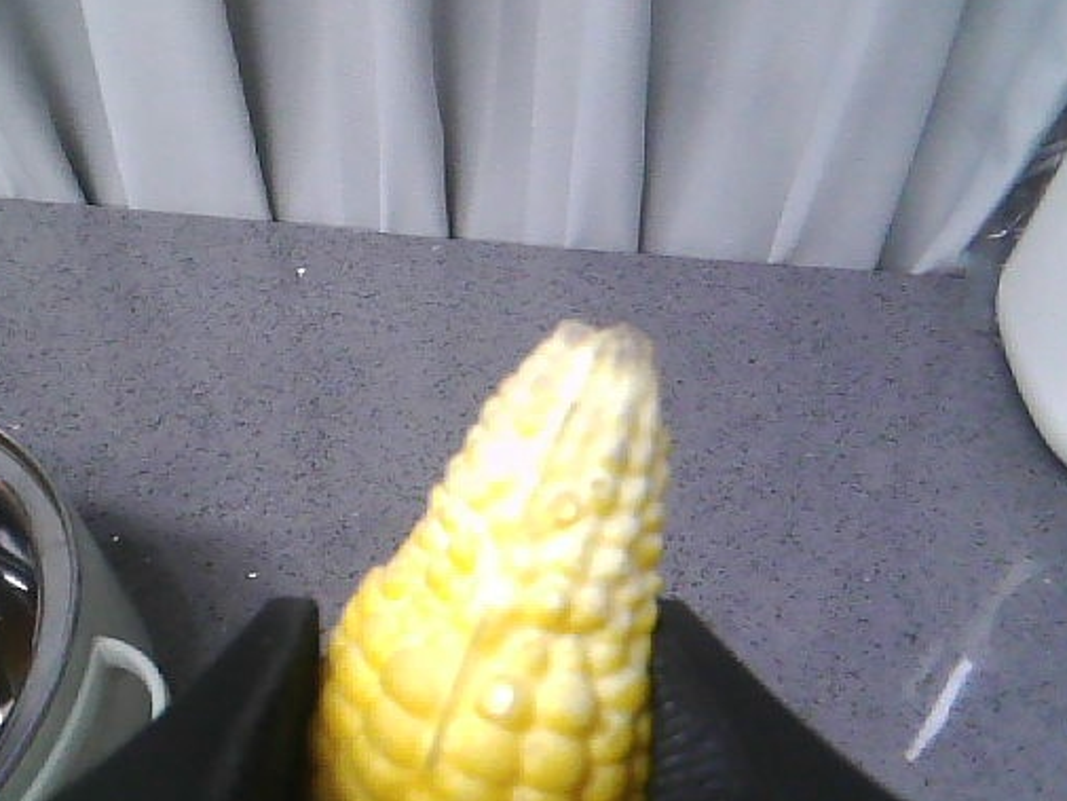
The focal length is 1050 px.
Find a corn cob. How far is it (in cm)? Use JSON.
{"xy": [482, 728], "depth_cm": 9.6}
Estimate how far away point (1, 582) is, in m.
0.468
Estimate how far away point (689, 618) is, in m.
0.113
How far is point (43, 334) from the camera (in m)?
0.655
